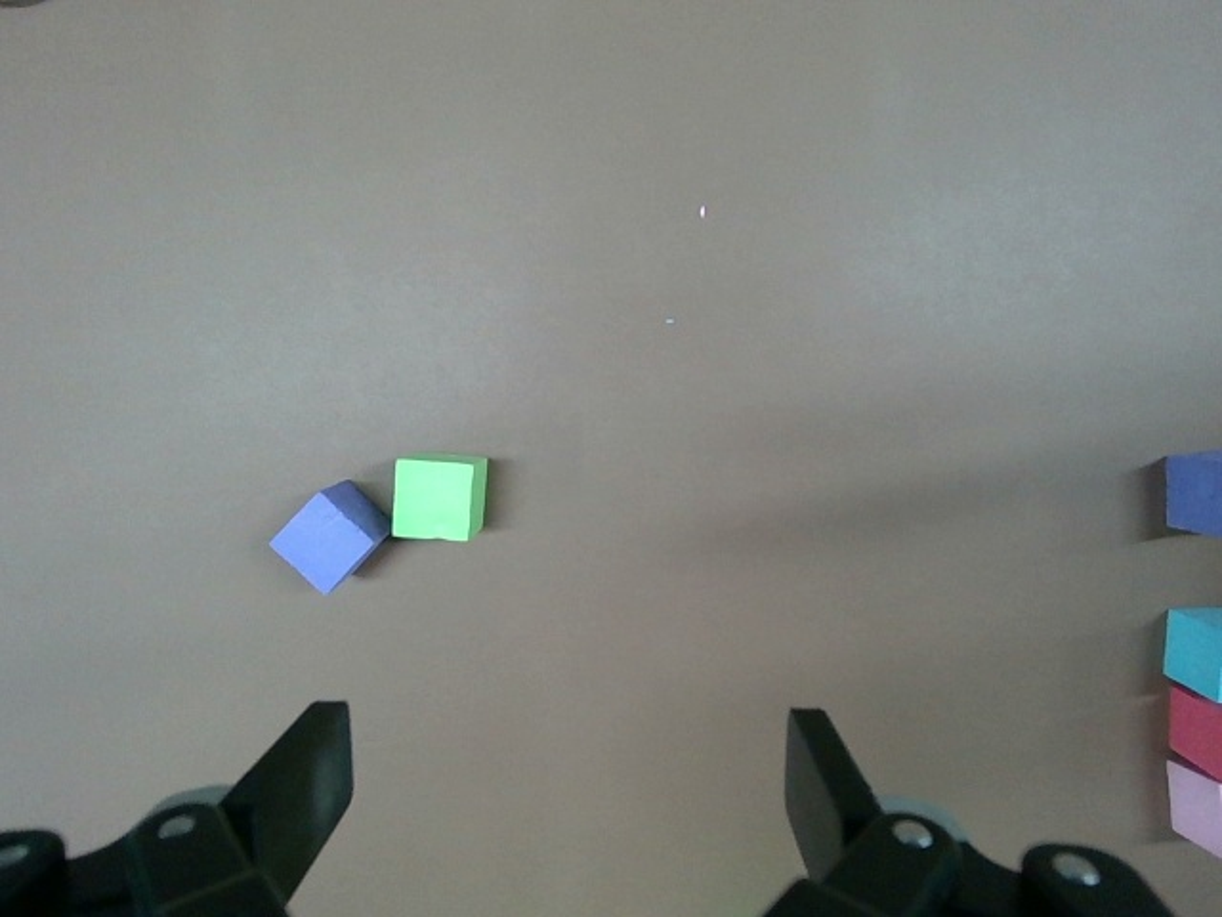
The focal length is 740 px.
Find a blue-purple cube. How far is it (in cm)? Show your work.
Location: (337, 530)
Opposite edges: (299, 570), (367, 498)
Span in pixels = sqrt((367 - 299)^2 + (570 - 498)^2) = 99 px
Actual span ≈ 7.7 cm
Depth = focal length * actual span / span in pixels = 740 * 7.7 / 99 = 57.6 cm
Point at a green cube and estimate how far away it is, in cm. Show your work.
Location: (440, 488)
Opposite edges: (438, 537), (441, 455)
Span in pixels = sqrt((441 - 438)^2 + (537 - 455)^2) = 82 px
Actual span ≈ 6.3 cm
Depth = focal length * actual span / span in pixels = 740 * 6.3 / 82 = 56.9 cm
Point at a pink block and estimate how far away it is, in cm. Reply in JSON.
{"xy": [1194, 715], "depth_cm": 63.6}
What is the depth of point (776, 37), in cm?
58.6
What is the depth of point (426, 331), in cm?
61.2
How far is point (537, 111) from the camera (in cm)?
59.1
